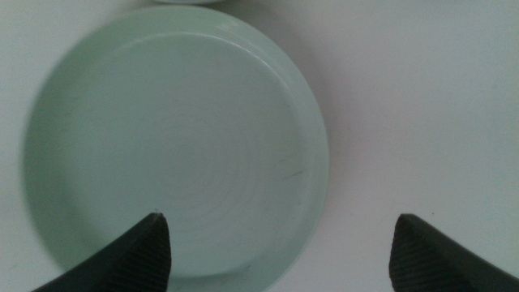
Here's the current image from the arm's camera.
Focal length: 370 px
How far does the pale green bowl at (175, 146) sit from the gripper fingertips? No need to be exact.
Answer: Distance is 5 inches.
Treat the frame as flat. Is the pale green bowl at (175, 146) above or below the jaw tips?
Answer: The pale green bowl at (175, 146) appears above the jaw tips in the frame.
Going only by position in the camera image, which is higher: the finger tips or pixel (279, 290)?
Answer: The finger tips are higher in the camera image.
